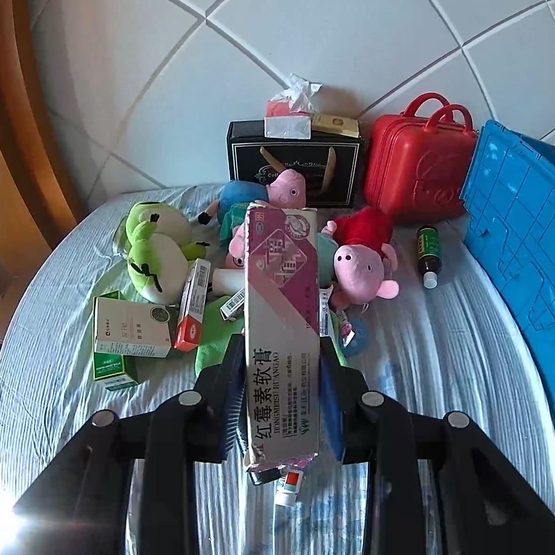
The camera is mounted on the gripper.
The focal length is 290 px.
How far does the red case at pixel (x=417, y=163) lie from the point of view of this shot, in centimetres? approx. 48.0 centimetres
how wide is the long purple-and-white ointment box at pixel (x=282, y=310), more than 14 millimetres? yes
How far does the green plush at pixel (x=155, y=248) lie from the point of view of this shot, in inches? approx. 16.7 inches
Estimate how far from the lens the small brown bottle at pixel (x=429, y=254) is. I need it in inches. approx. 19.8 inches
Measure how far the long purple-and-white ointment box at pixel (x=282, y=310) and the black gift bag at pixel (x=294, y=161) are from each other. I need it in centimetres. approx. 51.9 centimetres
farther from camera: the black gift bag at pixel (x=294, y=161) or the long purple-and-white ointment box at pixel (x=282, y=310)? the black gift bag
